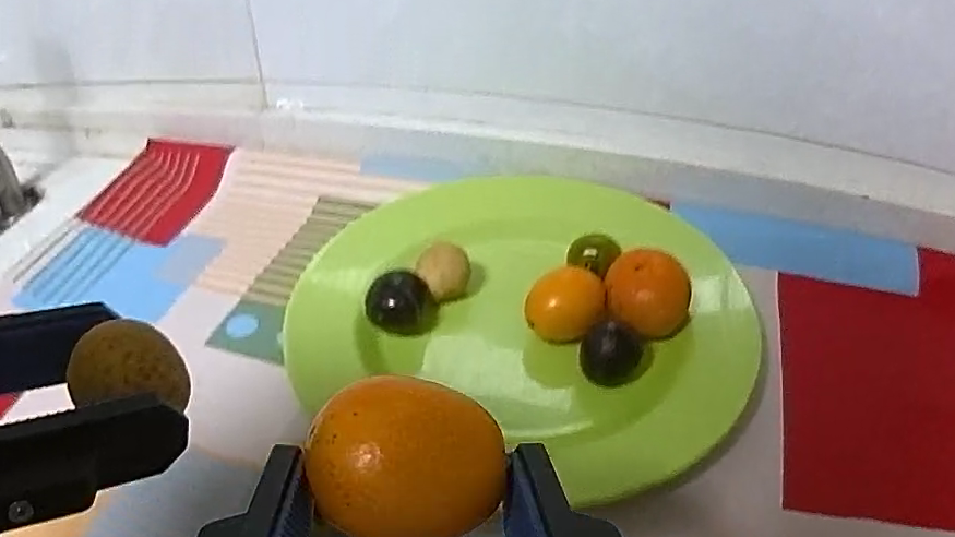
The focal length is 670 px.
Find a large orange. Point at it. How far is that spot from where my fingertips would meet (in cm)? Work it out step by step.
Where the fingertips would meet: pixel (412, 467), depth ≈ 12.9 cm
Large orange: pixel (406, 461), depth ≈ 10.2 cm
Forward = object depth − fingertip depth = 10.2 − 12.9 = -2.7 cm
Right of the fingertips ≈ -0.1 cm
Down from the fingertips ≈ -0.9 cm
Total distance = √(forward² + right² + down²) = √((-2.7)² + (-0.1)² + (-0.9)²) = 2.8 cm
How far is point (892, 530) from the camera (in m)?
0.204
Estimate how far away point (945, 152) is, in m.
0.287
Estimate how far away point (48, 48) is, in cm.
49.6
